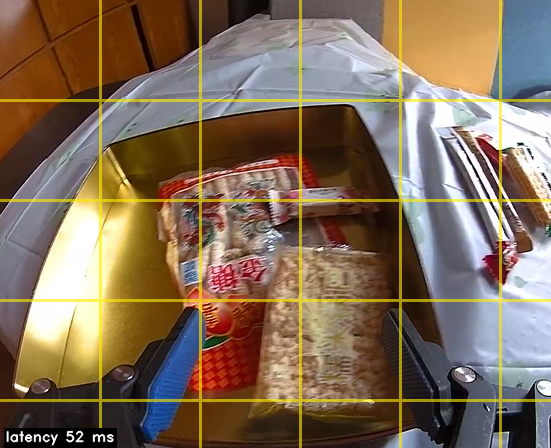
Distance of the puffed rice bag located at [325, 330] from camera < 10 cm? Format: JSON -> {"result": false}
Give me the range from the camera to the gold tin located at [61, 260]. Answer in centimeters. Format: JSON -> {"result_cm": 22}
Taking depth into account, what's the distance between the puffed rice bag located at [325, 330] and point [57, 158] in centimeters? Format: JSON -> {"result_cm": 50}
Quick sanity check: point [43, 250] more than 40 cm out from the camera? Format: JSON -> {"result": false}
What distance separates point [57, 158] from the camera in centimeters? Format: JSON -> {"result_cm": 42}
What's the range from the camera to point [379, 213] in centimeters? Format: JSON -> {"result_cm": 23}
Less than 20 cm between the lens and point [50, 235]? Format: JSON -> {"result": false}
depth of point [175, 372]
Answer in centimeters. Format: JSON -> {"result_cm": 8}
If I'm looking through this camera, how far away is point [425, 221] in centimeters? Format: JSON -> {"result_cm": 24}
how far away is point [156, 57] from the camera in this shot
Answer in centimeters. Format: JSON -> {"result_cm": 104}
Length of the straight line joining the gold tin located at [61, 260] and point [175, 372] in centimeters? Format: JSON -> {"result_cm": 21}
